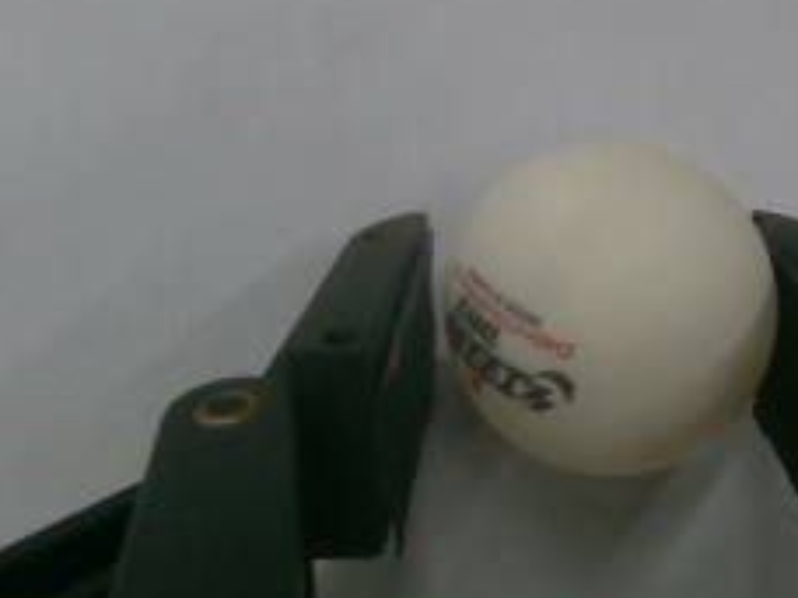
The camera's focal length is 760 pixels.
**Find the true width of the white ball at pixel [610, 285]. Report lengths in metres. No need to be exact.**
0.03

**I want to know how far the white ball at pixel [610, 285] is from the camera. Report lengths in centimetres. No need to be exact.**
7

